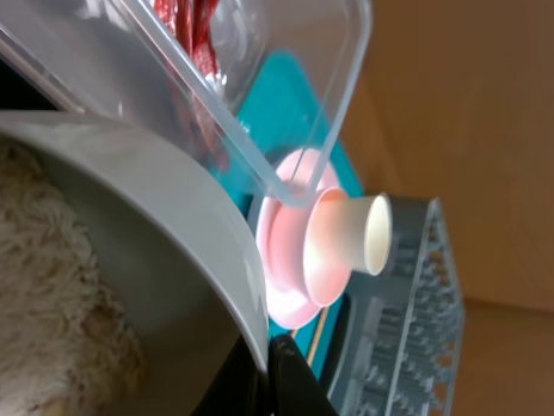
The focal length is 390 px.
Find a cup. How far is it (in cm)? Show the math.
Location: (351, 222)
Endpoints: (344, 265), (356, 199)
Apparent span = sqrt((356 - 344)^2 + (265 - 199)^2) = 67 px
True span ≈ 6.3 cm
Distance from the camera = focal length * true span / apparent span = 390 * 6.3 / 67 = 36.7 cm
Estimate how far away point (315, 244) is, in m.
0.38
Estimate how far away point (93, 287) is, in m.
0.12
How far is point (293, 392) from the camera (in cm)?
6.4
